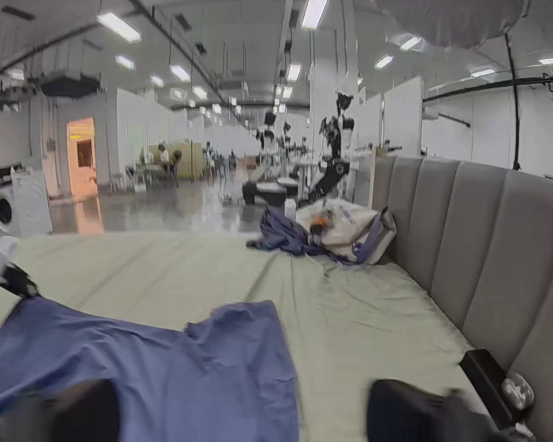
* **depth separation the spot at (323, 229) to the spot at (370, 54):** 550.4 centimeters
* **depth separation the spot at (295, 232) to the spot at (393, 119):** 193.2 centimeters
* **depth separation the spot at (270, 259) to the spot at (374, 57):** 570.1 centimeters
* **the spot at (387, 157) z-depth:** 90.2 centimeters
* **Euclidean the spot at (295, 232)–the spot at (387, 157):** 44.3 centimeters
* **Euclidean the spot at (323, 229)–the spot at (374, 57):** 795.3 centimeters
* **Distance (the spot at (370, 54), the spot at (393, 119)):** 525.3 centimeters
